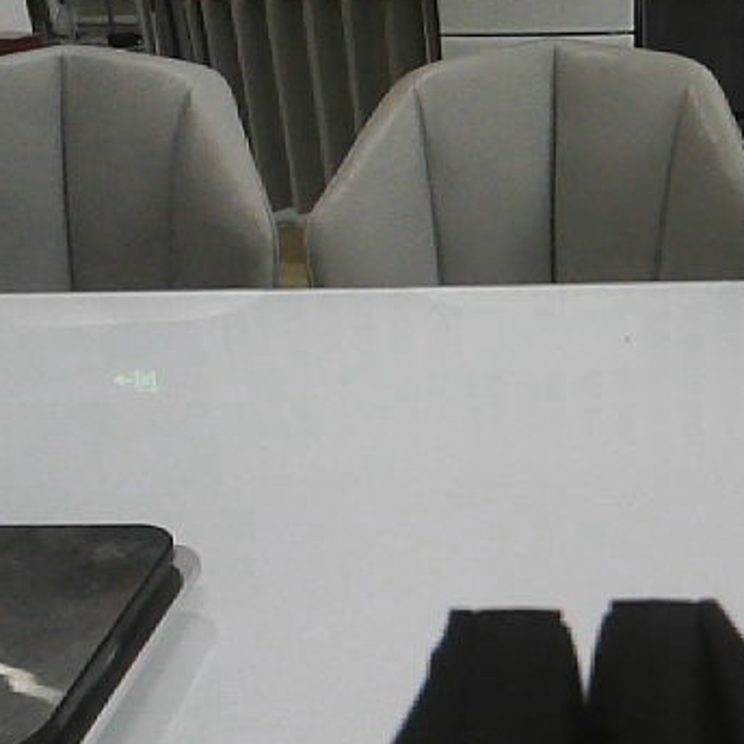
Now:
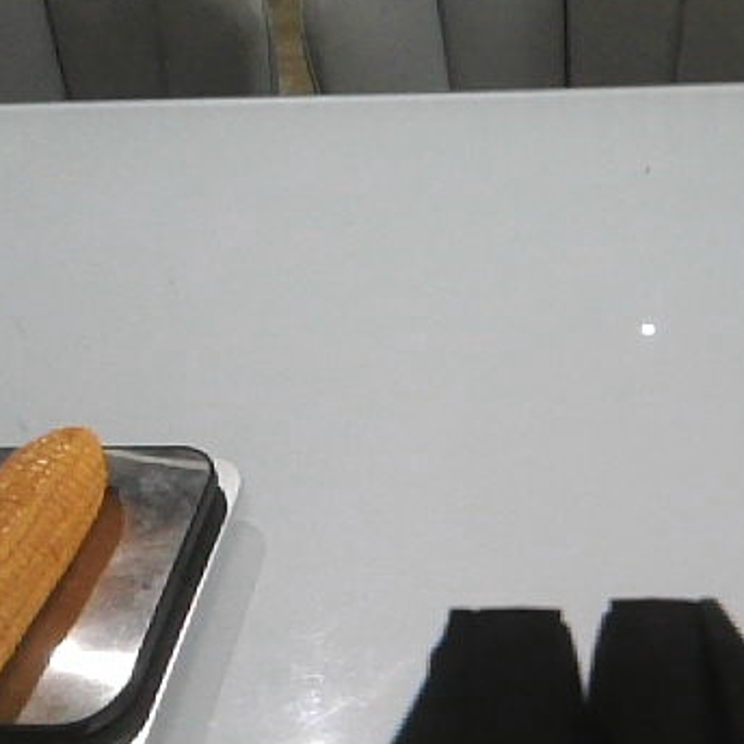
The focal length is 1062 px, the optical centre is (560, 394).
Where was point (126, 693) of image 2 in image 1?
[44, 733]
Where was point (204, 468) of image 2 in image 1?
[162, 541]
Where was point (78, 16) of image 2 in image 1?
[96, 242]
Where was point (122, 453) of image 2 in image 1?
[78, 530]
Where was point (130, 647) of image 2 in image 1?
[56, 689]
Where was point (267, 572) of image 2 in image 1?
[215, 656]
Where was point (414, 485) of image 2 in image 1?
[380, 583]
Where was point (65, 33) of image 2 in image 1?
[81, 257]
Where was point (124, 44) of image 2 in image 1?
[136, 266]
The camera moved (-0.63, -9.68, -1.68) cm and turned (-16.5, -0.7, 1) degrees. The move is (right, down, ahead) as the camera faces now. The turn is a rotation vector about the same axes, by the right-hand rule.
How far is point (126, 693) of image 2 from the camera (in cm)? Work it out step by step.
Same point in image 1: (44, 733)
Lens distortion: small
Corrected for the turn = (44, 733) rotated by (16.5, 0.7, -1) degrees = (87, 424)
Disparity in y = 424 - 693 = -269 px
Pixels from centre = 424 - 394 = 30 px
Depth = (focal length * move down - pixels from centre * move ahead) / disparity = (1062 * (-9.68) - 30 * (-1.68)) / (-269) = (-10280.16 - (-50.4)) / (-269) = -10229.76 / (-269) = 38.0 cm
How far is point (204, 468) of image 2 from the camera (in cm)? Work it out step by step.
Same point in image 1: (162, 541)
Lens distortion: small
Corrected for the turn = (162, 541) rotated by (16.5, 0.7, -1) degrees = (176, 240)
Disparity in y = 240 - 468 = -228 px
Pixels from centre = 240 - 394 = -154 px
Depth = (focal length * move down - pixels from centre * move ahead) / disparity = (1062 * (-9.68) - (-154) * (-1.68)) / (-228) = (-10280.16 - 258.72) / (-228) = -10538.88 / (-228) = 46.2 cm
